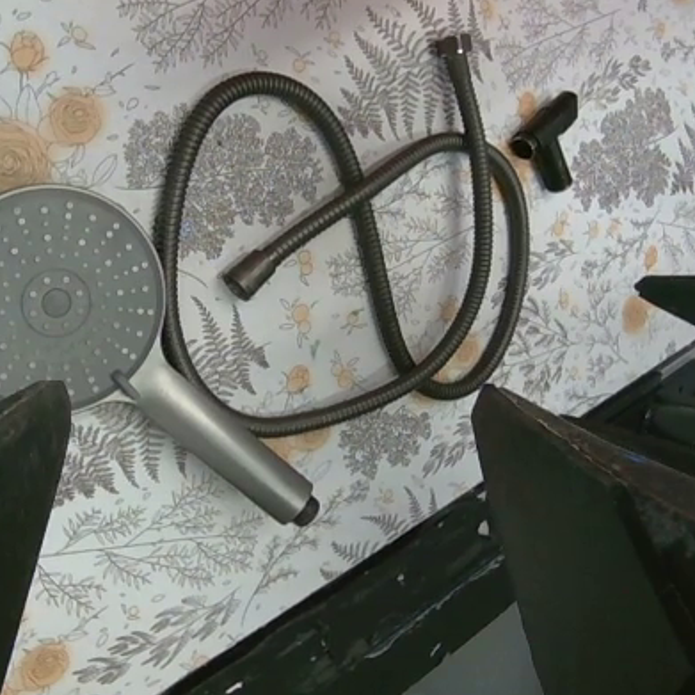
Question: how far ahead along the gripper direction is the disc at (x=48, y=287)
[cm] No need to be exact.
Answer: 15 centimeters ahead.

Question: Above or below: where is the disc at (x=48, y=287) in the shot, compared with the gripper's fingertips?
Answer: The disc at (x=48, y=287) appears above the gripper's fingertips in the shot.

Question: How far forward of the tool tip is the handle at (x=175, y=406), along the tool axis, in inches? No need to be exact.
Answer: Roughly 5 inches ahead of the tips.

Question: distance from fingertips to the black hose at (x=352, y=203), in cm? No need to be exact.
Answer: My estimate: 31 centimeters.

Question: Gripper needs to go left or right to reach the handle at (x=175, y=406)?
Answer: left

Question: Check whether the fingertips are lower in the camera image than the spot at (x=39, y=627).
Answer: No.

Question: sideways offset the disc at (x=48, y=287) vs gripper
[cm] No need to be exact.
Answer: For the disc at (x=48, y=287): 11 centimeters to the left.

